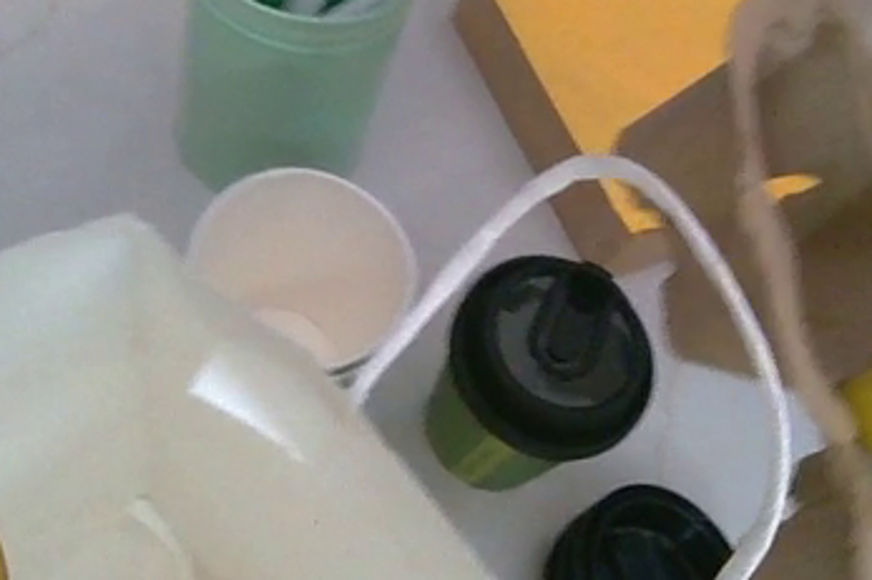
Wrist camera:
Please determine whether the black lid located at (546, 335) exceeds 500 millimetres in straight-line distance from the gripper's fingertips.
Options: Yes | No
No
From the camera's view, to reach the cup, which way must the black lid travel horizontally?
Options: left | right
left
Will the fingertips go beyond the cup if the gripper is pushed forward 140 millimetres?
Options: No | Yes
No
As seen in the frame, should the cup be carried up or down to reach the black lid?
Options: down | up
down
